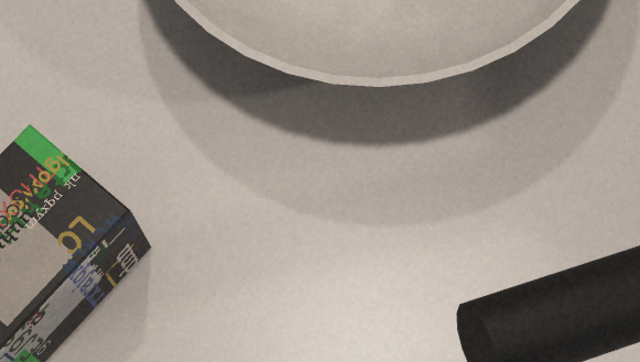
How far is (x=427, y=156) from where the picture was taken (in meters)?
0.45

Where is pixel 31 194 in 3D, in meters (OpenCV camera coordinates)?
(-0.089, 0.004, 0.403)

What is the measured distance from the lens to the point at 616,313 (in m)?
0.31

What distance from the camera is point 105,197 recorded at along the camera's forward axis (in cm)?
40.2

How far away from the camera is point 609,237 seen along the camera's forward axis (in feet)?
1.43

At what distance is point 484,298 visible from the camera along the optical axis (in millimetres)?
309

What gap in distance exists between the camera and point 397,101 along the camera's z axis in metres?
0.45

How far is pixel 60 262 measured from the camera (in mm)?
396

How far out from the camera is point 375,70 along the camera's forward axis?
42.9 centimetres

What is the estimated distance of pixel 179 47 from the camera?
46.4 cm

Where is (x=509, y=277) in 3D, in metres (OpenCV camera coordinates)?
(0.062, 0.032, 0.433)
